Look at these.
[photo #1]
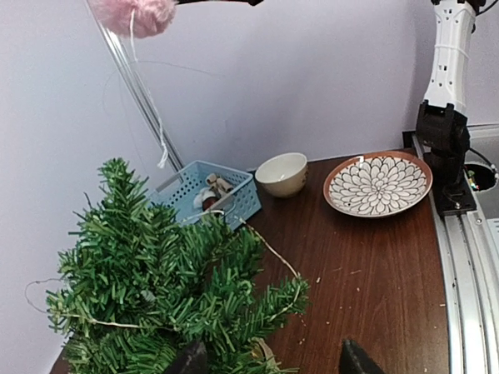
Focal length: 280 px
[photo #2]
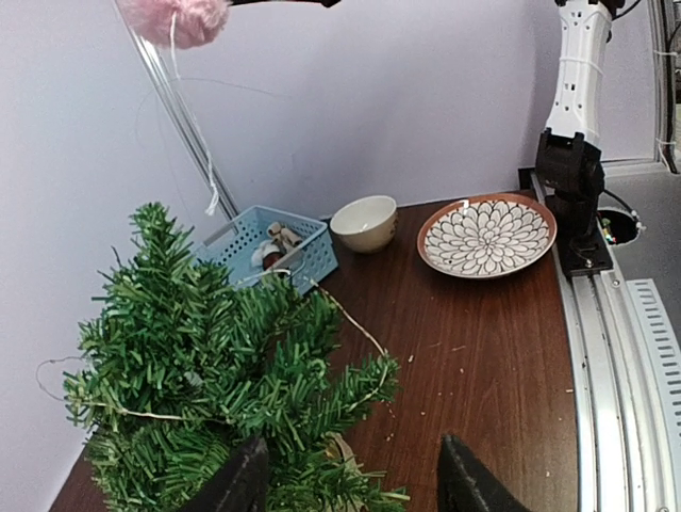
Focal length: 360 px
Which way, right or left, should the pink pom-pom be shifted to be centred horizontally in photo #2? Right.
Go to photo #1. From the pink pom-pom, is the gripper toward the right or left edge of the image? Right.
